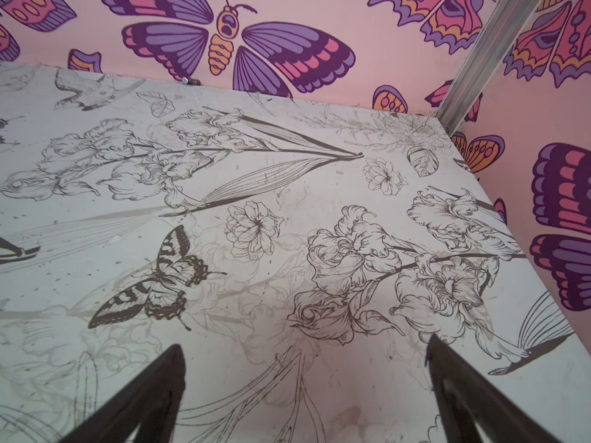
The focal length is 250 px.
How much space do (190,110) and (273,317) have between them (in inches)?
11.16

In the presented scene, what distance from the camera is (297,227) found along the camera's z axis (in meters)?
0.248

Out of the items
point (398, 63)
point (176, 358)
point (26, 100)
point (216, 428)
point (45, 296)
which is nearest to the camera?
point (176, 358)

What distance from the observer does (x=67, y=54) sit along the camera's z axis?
0.382 meters

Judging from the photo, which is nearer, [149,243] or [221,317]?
[221,317]

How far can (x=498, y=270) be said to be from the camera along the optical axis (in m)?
0.247

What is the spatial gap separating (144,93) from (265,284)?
0.314m

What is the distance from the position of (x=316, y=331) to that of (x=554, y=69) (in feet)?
1.347

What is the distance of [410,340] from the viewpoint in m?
0.197

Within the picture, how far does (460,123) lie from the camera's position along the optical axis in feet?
1.442

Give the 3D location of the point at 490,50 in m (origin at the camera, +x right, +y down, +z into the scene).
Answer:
(0.298, -0.245, 0.362)

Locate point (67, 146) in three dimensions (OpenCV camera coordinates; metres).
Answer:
(-0.242, -0.075, 0.275)

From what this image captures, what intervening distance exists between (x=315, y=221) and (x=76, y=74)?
39.0 cm

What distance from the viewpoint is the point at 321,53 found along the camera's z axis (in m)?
0.385

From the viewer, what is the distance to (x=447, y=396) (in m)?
0.082

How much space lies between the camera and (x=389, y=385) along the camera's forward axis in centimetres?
17.7

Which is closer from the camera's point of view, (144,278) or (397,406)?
(397,406)

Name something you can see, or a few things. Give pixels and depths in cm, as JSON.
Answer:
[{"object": "small dark cylinder", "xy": [190, 80], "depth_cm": 41.0}]
